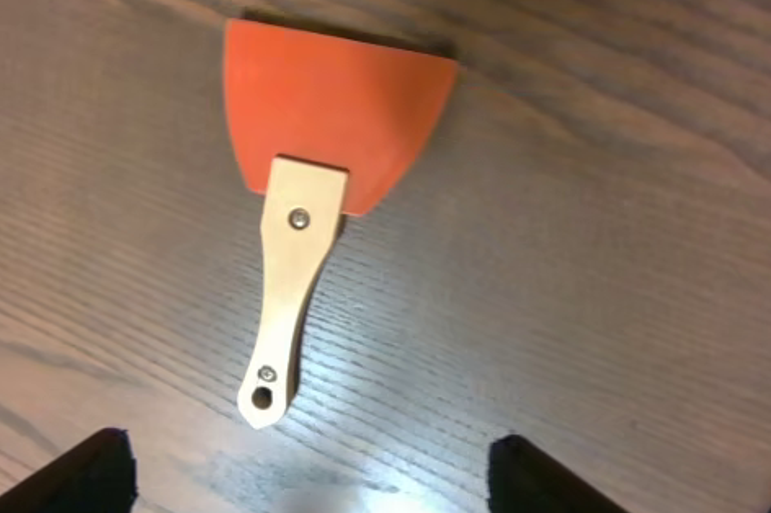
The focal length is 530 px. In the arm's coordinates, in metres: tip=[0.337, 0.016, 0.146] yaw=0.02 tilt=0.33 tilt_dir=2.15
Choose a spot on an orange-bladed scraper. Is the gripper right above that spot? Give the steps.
Orange-bladed scraper: pixel (334, 98)
Where the gripper would land: (373, 286)
Gap right in the image ≈ -0.018 m
Gap up in the image ≈ 0.083 m
Image right, in the arm's axes = (cos(yaw), sin(yaw)) = (cos(0.02), sin(0.02)) = (1.000, 0.020)
Image up, in the arm's axes = (-sin(yaw), cos(yaw)) = (-0.020, 1.000)
Move = gap right × image right + gap up × image up = -0.018 × (1.000, 0.020) + 0.083 × (-0.020, 1.000) = (-0.020, 0.083) m
New position = tip + move = (0.337, 0.016) + (-0.020, 0.083) = (0.317, 0.099) m
Distance to move = √((-0.020)² + 0.083²) = 0.085 m
Lined up (within 0.02 m)? 0.085 ≥ 0.02, so no
